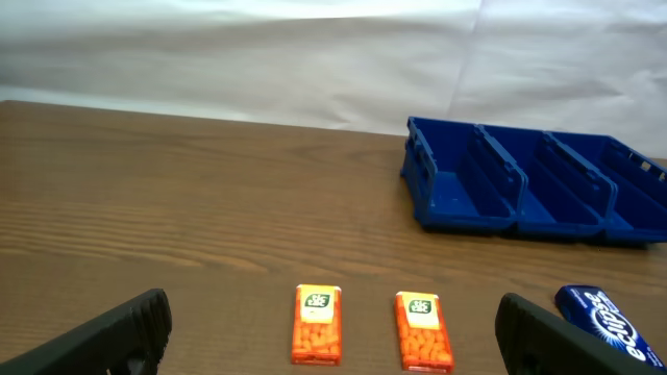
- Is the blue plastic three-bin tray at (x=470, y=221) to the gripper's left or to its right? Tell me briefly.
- From what I can see, right.
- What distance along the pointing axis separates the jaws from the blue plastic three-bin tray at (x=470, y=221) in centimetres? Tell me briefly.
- 24.6 cm or so.
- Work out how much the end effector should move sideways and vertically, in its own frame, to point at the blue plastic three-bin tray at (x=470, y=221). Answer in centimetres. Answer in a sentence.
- Go 13.9 cm to the right and 11.9 cm down.
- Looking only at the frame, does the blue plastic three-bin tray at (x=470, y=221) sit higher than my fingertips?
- Yes.
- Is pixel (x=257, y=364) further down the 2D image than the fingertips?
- Yes.
